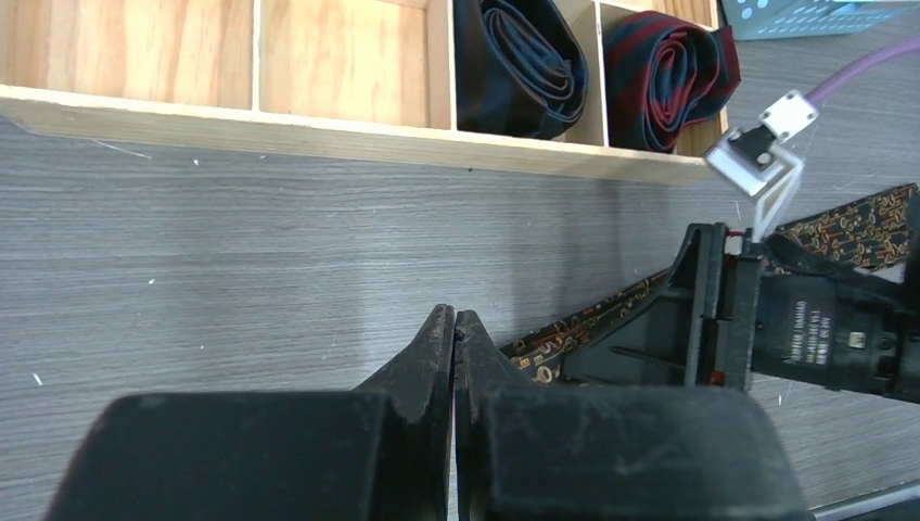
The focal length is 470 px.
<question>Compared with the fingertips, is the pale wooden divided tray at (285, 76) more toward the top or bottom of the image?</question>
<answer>top</answer>
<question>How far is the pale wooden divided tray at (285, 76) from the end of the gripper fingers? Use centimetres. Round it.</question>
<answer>22</answer>
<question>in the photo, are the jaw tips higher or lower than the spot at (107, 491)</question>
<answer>higher</answer>
